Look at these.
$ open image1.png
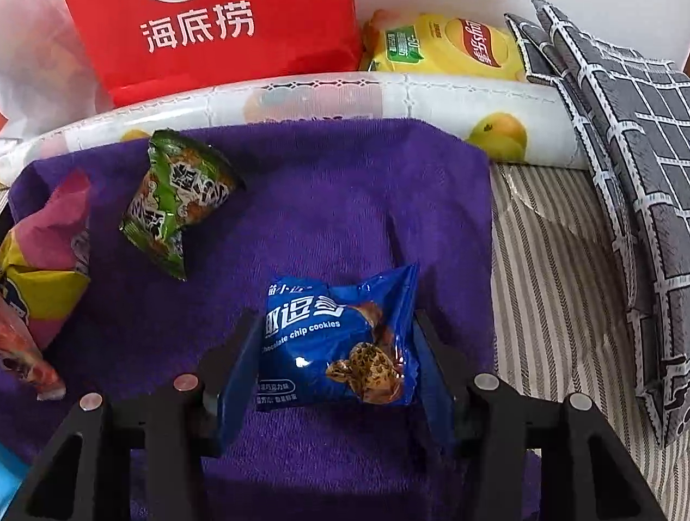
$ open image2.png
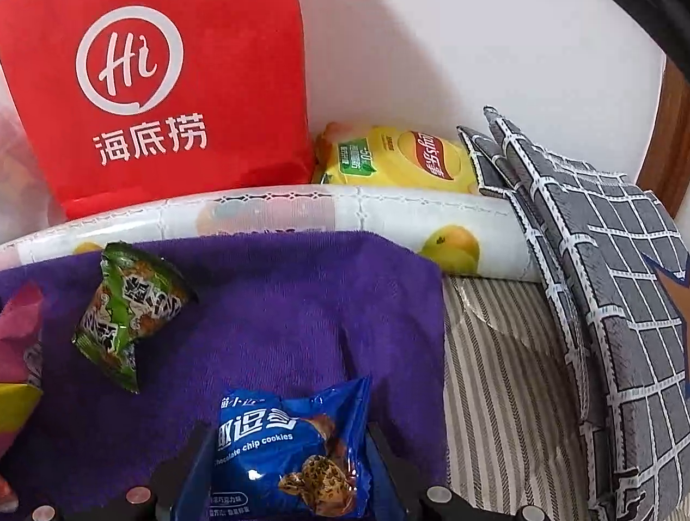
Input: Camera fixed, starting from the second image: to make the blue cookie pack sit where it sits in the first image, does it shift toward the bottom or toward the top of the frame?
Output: Toward the top.
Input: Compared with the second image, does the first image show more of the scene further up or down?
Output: Down.
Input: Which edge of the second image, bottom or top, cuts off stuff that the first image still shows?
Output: Bottom.
